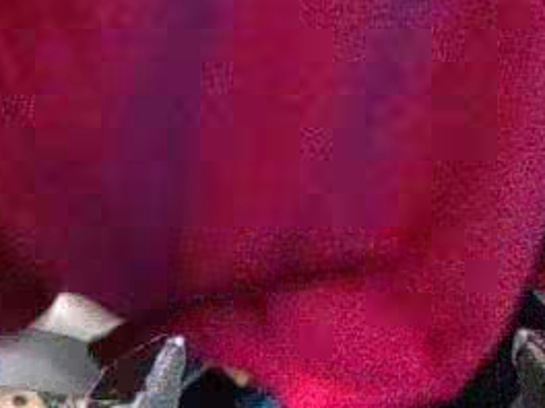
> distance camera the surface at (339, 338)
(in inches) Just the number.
10.7
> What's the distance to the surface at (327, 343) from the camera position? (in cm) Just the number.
27.1
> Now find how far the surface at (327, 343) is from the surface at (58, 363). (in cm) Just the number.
31.0
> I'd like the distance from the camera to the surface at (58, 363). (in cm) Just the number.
53.3
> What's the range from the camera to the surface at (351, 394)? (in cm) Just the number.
26.6
